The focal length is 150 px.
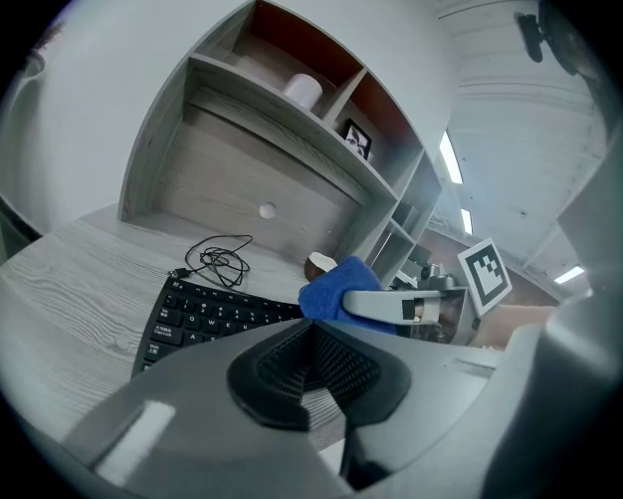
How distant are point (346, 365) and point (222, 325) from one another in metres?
0.134

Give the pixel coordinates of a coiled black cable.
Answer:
(221,258)

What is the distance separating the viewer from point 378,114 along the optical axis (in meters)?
0.345

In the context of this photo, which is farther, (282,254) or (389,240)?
(389,240)

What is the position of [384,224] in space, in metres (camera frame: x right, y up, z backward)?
(0.231, 0.078, -0.442)

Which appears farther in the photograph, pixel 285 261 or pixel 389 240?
pixel 389 240

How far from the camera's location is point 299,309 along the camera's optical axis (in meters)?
0.228

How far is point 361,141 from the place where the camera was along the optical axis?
40.9 cm

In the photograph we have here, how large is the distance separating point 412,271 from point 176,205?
9.745 feet

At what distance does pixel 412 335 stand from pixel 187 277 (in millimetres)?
324

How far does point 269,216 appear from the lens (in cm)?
43.3

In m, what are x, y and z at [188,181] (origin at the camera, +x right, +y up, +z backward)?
(-0.313, 0.172, -0.297)

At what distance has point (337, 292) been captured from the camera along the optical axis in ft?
0.552

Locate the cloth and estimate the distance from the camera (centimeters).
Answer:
(335, 288), 17.1 centimeters

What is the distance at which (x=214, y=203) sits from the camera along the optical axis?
351mm

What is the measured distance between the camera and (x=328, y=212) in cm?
50.6

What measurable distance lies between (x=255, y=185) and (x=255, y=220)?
0.100 metres

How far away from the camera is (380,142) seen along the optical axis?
45.0 cm

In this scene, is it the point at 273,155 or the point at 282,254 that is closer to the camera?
the point at 273,155

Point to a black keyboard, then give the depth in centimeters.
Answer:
[206,314], 13.4 centimeters
